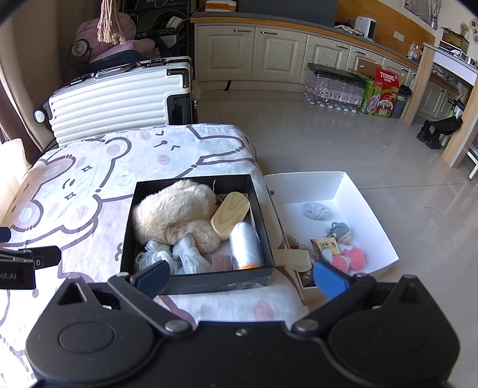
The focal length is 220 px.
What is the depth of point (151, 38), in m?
0.853
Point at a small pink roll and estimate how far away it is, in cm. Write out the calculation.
Position in the image: (222, 261)
Opposite edges: (211, 263), (231, 261)
Apparent size = √((231 - 211)² + (263 - 261)²) = 20 px
True size ≈ 2.8 cm
Depth = focal length · true size / apparent size = 220 · 2.8 / 20 = 30.8 cm
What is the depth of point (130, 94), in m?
0.512
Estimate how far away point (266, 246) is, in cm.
29.9
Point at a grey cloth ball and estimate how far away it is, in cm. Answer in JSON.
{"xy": [315, 209], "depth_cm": 62.0}
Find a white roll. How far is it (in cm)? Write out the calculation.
Position in the image: (245, 245)
Opposite edges: (230, 247), (259, 242)
Apparent size = √((259 - 230)² + (247 - 242)²) = 29 px
True size ≈ 4.3 cm
Depth = focal length · true size / apparent size = 220 · 4.3 / 29 = 32.6 cm
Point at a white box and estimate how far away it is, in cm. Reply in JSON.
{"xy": [367, 215], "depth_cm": 52.4}
